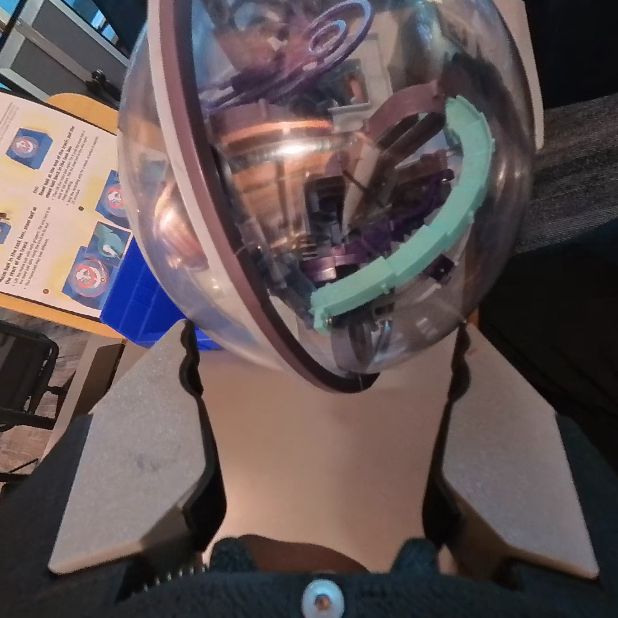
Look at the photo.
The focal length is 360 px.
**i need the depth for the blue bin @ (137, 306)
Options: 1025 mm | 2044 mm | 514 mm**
514 mm

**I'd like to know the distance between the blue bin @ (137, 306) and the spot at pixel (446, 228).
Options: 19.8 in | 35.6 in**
19.8 in

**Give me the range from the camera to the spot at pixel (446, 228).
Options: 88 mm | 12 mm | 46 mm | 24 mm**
88 mm

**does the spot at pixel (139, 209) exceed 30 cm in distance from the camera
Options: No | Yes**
No

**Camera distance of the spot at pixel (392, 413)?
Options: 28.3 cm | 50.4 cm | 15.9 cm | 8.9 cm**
28.3 cm

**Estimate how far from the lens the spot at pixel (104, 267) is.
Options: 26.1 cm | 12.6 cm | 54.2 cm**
54.2 cm

